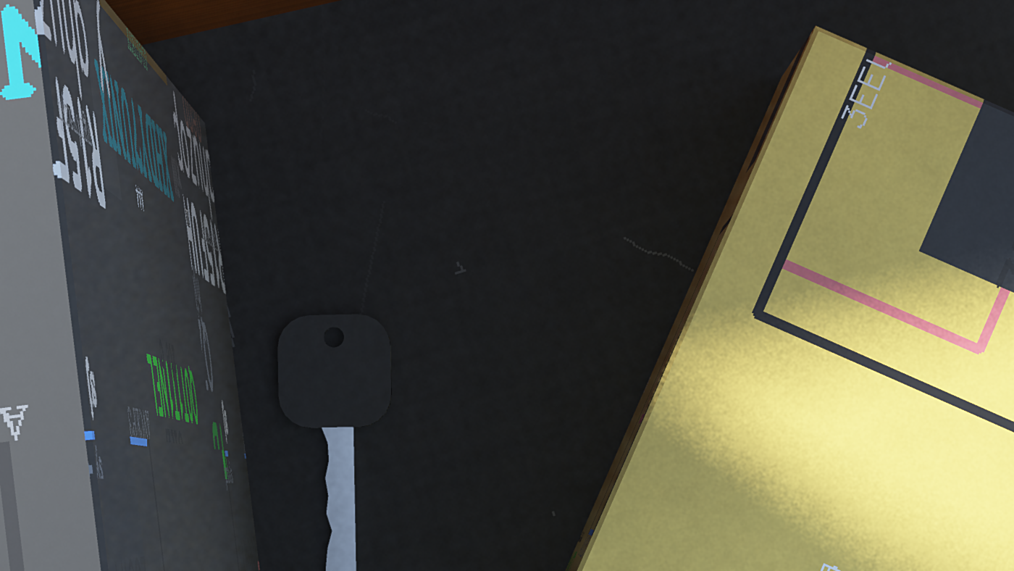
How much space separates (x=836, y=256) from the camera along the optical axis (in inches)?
20.44

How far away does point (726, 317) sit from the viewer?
0.518 m

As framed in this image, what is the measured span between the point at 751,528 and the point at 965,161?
0.074 meters

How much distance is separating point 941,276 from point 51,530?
20.6 cm

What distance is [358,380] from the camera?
0.581 metres

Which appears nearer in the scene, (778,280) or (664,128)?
(778,280)

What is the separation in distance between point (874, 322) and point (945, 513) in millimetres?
35

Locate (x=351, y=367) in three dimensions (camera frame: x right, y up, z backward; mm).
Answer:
(-30, -16, -581)

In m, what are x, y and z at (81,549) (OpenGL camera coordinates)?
(-0.052, -0.032, -0.364)

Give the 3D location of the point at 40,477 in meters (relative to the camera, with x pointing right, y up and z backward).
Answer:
(-0.057, -0.023, -0.364)

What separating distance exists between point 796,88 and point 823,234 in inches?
1.02

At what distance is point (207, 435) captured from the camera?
0.511m

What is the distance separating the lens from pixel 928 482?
0.516 meters

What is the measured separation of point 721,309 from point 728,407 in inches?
0.67

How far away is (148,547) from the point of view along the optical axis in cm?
40.8

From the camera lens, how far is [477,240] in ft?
1.921

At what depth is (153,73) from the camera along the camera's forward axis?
0.497 m

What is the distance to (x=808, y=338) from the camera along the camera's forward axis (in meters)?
0.518

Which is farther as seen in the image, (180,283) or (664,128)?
(664,128)
